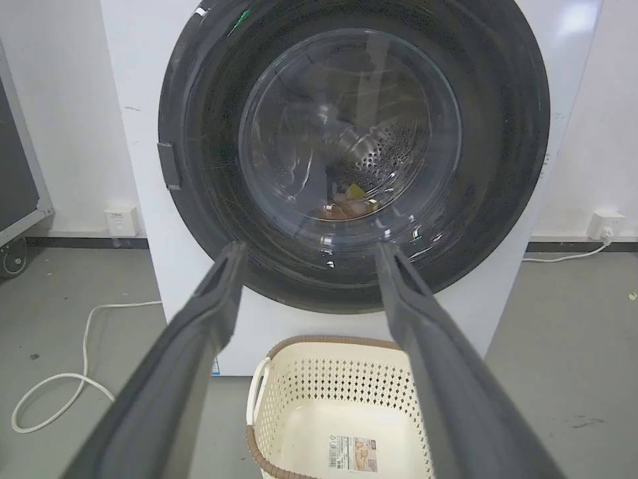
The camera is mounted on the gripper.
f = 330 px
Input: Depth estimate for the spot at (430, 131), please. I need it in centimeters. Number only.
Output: 46.2
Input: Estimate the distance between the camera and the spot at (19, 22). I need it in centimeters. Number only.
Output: 82.1
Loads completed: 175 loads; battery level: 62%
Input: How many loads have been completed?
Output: A total of 175 loads have been completed.
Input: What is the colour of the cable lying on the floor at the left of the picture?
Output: White
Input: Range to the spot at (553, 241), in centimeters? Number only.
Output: 114.6
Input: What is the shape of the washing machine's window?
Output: Round
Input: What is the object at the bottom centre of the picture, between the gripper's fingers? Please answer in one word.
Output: Basket
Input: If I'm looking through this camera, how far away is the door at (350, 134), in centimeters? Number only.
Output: 47.6
